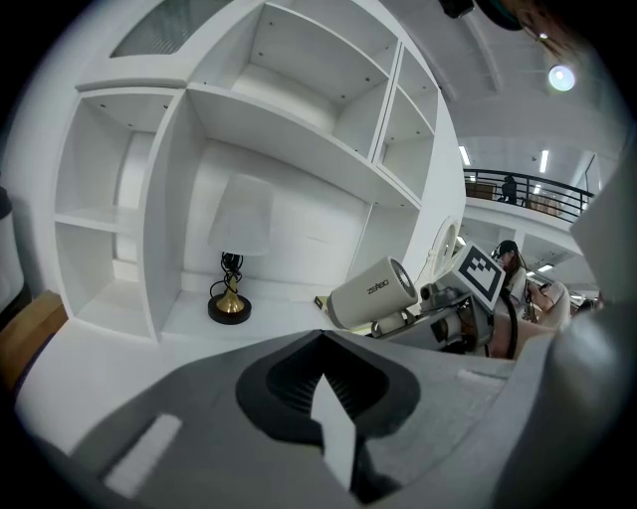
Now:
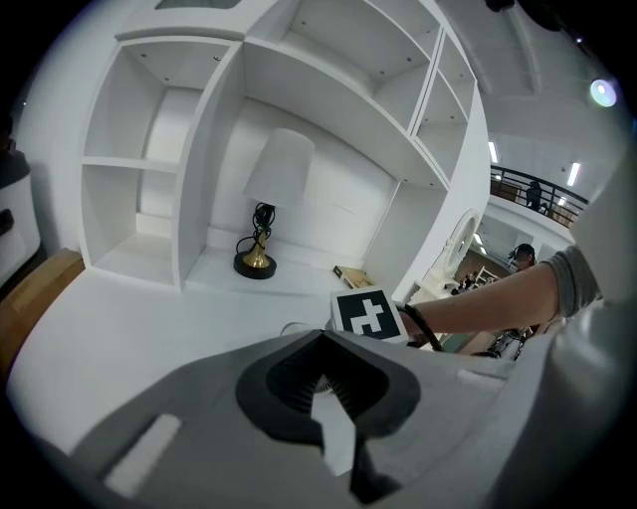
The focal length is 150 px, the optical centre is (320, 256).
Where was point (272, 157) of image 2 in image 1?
[231, 204]
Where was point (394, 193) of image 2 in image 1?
[368, 216]
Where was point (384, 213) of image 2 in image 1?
[360, 237]
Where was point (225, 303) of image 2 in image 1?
[201, 353]
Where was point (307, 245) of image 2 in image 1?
[284, 279]
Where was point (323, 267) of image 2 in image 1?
[303, 300]
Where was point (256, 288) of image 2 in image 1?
[231, 334]
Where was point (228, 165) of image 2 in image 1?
[196, 209]
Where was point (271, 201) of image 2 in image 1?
[232, 250]
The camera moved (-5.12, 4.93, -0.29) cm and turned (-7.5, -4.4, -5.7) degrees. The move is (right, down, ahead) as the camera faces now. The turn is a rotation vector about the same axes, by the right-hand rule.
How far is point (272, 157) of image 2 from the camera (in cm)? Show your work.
Match in image 1: (231, 204)
Lens distortion: too large to triangulate
Depth by eye ~ 28.2 cm
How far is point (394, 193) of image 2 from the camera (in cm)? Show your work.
Match in image 1: (368, 216)
Lens distortion: too large to triangulate
Depth by eye ~ 63.1 cm
